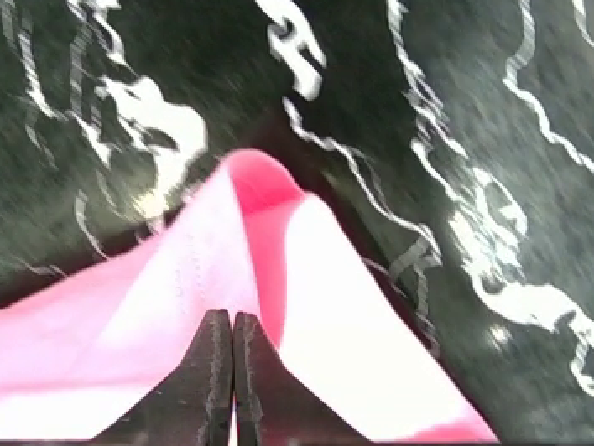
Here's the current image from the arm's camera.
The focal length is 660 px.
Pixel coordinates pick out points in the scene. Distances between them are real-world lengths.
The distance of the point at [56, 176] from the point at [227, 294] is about 0.08 meters.
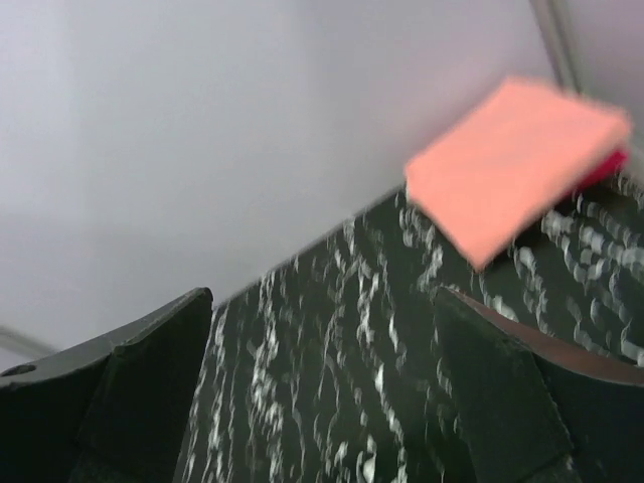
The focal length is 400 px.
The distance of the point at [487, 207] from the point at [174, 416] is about 0.46 meters.
